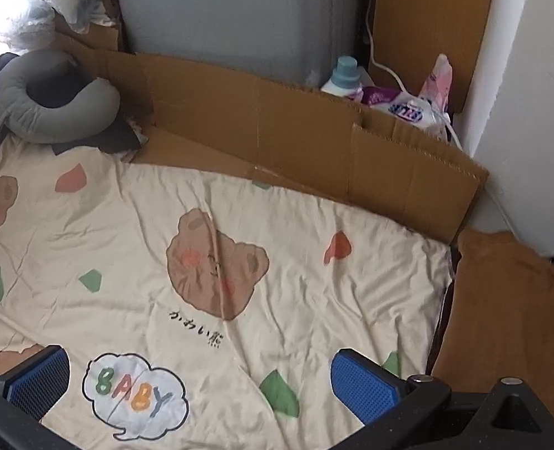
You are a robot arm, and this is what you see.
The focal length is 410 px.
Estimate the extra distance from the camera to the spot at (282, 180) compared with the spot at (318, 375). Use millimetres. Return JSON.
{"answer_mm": 279}
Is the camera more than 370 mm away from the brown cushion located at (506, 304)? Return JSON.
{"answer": true}
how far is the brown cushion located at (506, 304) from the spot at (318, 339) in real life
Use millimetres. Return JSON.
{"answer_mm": 312}
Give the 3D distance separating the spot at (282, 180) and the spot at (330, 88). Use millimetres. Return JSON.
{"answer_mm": 224}
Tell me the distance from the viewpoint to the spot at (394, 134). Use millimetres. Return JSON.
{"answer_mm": 691}
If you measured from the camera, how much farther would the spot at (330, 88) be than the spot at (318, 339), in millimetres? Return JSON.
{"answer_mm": 137}
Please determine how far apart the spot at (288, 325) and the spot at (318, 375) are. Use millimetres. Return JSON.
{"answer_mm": 98}
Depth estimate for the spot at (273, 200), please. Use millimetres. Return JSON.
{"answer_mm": 833}
